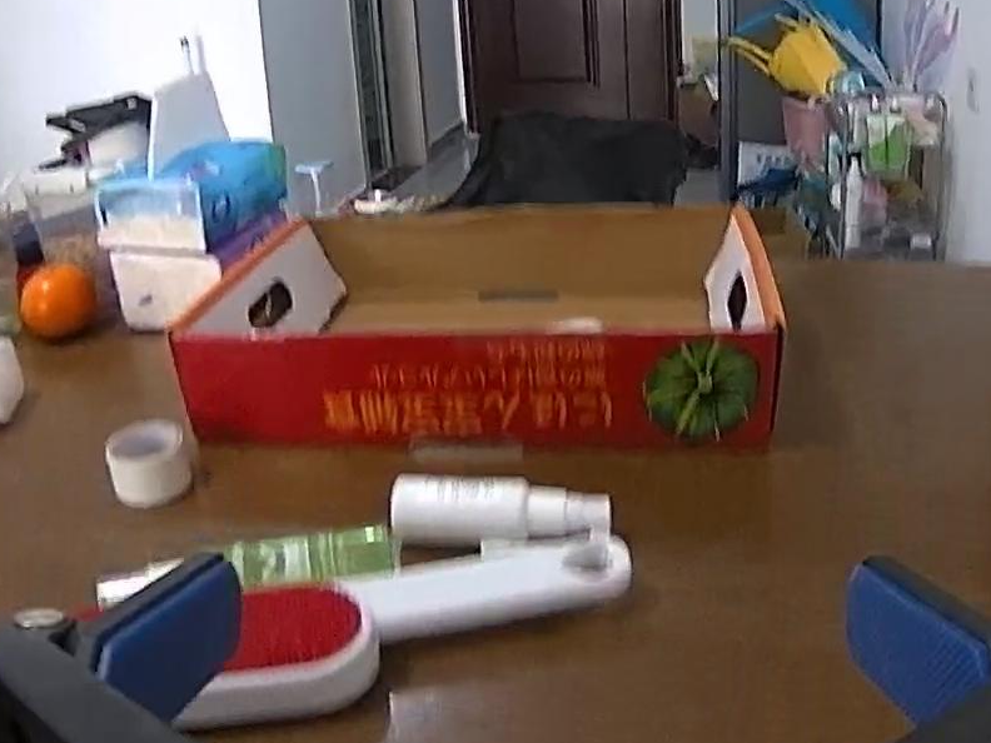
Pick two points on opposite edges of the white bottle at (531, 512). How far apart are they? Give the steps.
Real size ≈ 9.6 cm
Edges: (390, 509), (610, 515)
Size in pixels = √((610 - 390)² + (515 - 509)²) = 220 px
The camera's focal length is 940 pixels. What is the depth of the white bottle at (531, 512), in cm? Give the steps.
Distance from the camera = focal length · real size / size in pixels = 940 · 9.6 / 220 = 41.0 cm
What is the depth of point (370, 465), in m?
0.482
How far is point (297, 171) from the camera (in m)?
3.042
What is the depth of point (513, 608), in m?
0.352
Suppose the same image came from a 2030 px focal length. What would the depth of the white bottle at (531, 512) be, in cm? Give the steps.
Distance from the camera = focal length · real size / size in pixels = 2030 · 9.6 / 220 = 88.6 cm
